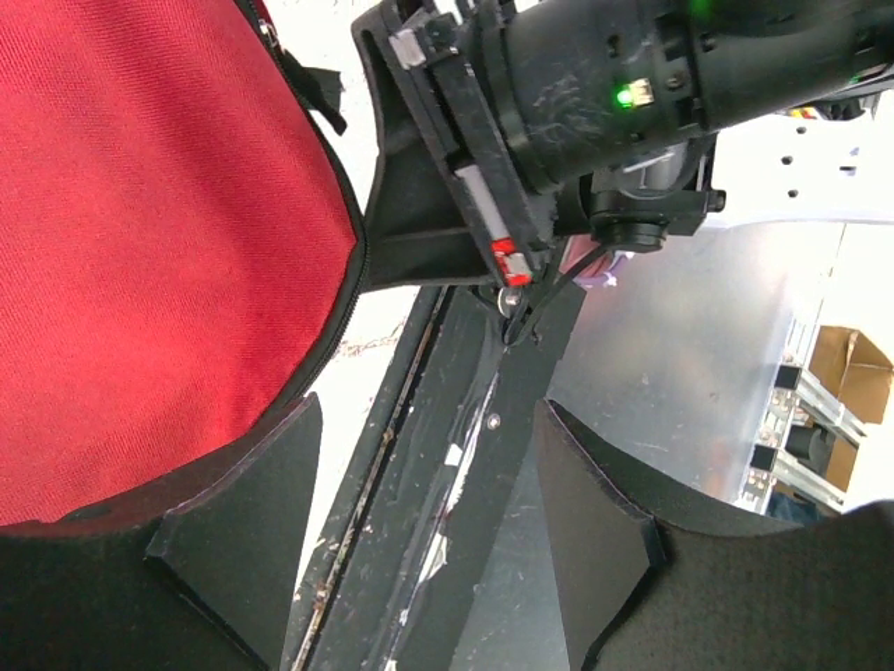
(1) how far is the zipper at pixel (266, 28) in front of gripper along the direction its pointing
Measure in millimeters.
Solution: 156mm
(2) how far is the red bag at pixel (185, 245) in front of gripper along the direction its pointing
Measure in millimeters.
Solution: 88mm
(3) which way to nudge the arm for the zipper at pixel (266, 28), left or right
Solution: left
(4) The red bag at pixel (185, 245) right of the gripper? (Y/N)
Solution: N
